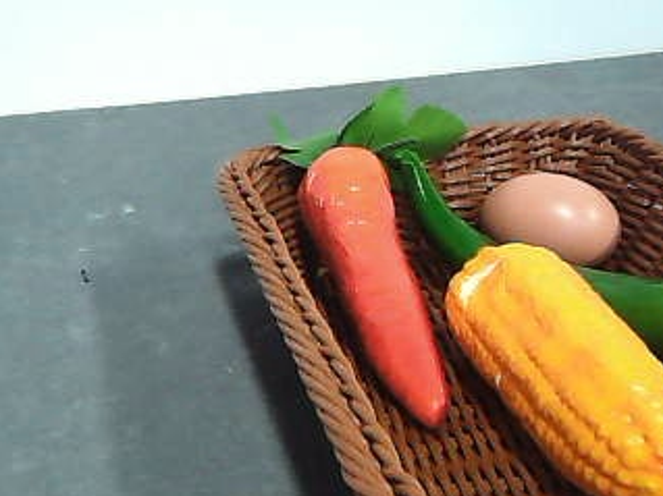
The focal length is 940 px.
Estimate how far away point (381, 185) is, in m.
0.392
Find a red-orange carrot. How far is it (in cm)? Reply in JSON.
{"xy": [381, 272], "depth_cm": 36.2}
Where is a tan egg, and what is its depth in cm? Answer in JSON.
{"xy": [551, 216], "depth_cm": 40.4}
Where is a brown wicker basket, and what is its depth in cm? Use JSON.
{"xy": [364, 436], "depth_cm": 24.8}
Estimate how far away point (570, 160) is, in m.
0.449
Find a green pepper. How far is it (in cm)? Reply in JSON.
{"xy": [653, 310], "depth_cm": 34.4}
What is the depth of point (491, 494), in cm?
31.0
